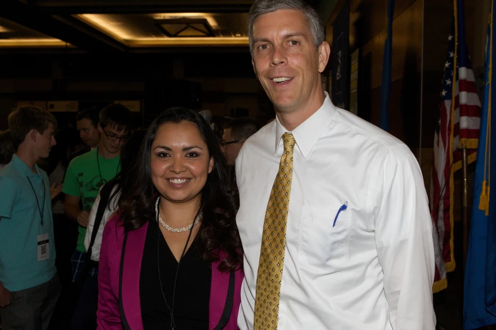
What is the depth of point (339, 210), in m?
1.373
